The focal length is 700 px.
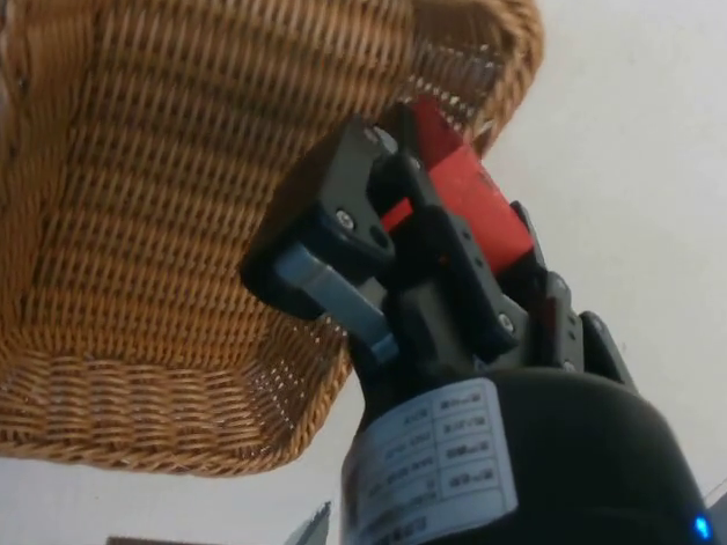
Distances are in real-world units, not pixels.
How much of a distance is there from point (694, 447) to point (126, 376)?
50.2 centimetres

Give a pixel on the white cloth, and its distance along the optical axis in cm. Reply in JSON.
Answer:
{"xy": [640, 144], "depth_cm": 40.3}

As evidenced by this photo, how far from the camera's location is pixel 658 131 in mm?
400

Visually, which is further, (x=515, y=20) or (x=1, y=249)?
(x=1, y=249)

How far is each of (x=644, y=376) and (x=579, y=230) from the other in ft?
0.587

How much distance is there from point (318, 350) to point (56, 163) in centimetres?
15.6

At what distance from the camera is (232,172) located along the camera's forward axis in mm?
336

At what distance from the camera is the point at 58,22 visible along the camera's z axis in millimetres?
260

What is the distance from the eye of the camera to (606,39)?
35.4 centimetres

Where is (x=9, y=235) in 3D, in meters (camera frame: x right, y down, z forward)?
(-0.150, -0.016, 0.302)

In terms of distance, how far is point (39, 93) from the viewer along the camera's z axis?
10.51 inches

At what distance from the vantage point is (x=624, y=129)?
0.393m

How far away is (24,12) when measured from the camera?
236 millimetres

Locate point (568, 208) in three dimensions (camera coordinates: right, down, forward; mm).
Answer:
(122, -38, 420)

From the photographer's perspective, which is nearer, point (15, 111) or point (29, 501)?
point (15, 111)

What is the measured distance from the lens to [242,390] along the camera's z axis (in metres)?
0.420

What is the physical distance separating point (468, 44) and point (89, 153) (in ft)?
0.562

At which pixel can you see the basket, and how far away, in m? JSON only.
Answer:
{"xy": [130, 433], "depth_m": 0.382}

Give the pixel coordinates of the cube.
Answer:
(460, 196)
